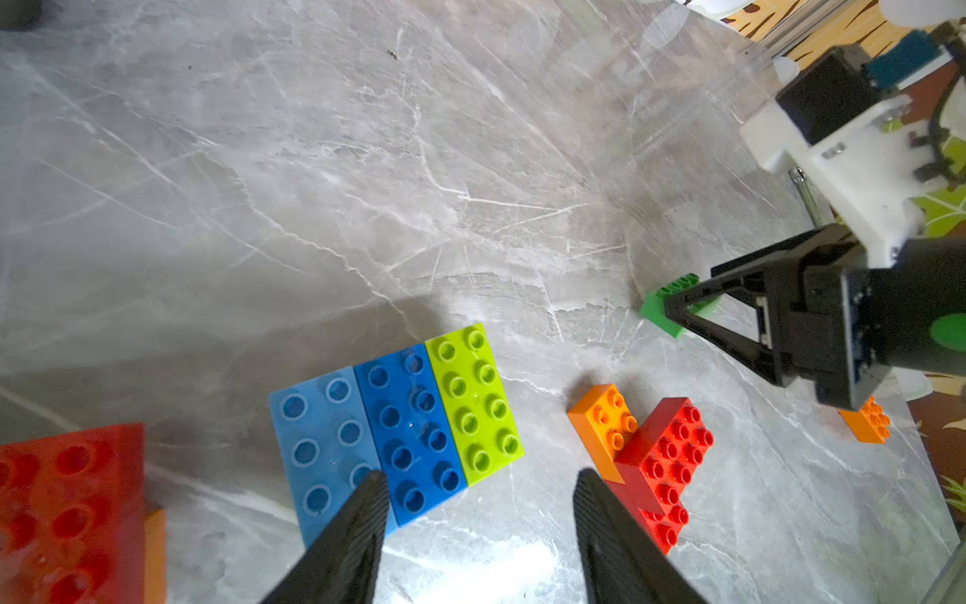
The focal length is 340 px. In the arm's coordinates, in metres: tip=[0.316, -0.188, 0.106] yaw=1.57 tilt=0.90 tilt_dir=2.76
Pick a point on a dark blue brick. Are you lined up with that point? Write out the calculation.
Dark blue brick: at (412, 429)
Where the gripper would land, going straight down: (425, 468)
Offset right in the image ≈ -0.006 m
Offset up in the image ≈ 0.015 m
Image right, in the arm's axes = (cos(yaw), sin(yaw)) = (cos(1.57), sin(1.57)) = (0.001, 1.000)
Image up, in the arm's axes = (-sin(yaw), cos(yaw)) = (-1.000, 0.001)
Move = offset right * image right + offset up * image up = -0.006 * (0.001, 1.000) + 0.015 * (-1.000, 0.001) = (-0.015, -0.006) m
Target = tip + move = (0.316, -0.188) + (-0.015, -0.006) = (0.301, -0.194) m
Length of the move = sqrt((-0.015)^2 + (-0.006)^2) = 0.016 m
Lined up (within 0.02 m)? 0.016 < 0.02, so yes
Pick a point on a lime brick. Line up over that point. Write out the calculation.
Lime brick: at (478, 402)
Where the gripper would land, going straight down: (425, 468)
Offset right in the image ≈ 0.025 m
Offset up in the image ≈ 0.026 m
Image right, in the arm's axes = (cos(yaw), sin(yaw)) = (cos(1.57), sin(1.57)) = (0.001, 1.000)
Image up, in the arm's axes = (-sin(yaw), cos(yaw)) = (-1.000, 0.001)
Move = offset right * image right + offset up * image up = 0.025 * (0.001, 1.000) + 0.026 * (-1.000, 0.001) = (-0.026, 0.025) m
Target = tip + move = (0.316, -0.188) + (-0.026, 0.025) = (0.290, -0.163) m
Length of the move = sqrt((-0.026)^2 + 0.025^2) = 0.036 m
Already lined up (within 0.02 m)? 0.036 >= 0.02, so no
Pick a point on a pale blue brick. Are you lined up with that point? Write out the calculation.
Pale blue brick: at (318, 433)
Where the gripper would land, going straight down: (425, 468)
Offset right in the image ≈ -0.043 m
Offset up in the image ≈ 0.014 m
Image right, in the arm's axes = (cos(yaw), sin(yaw)) = (cos(1.57), sin(1.57)) = (0.001, 1.000)
Image up, in the arm's axes = (-sin(yaw), cos(yaw)) = (-1.000, 0.001)
Move = offset right * image right + offset up * image up = -0.043 * (0.001, 1.000) + 0.014 * (-1.000, 0.001) = (-0.014, -0.043) m
Target = tip + move = (0.316, -0.188) + (-0.014, -0.043) = (0.302, -0.231) m
Length of the move = sqrt((-0.014)^2 + (-0.043)^2) = 0.045 m
Lined up (within 0.02 m)? 0.045 >= 0.02, so no
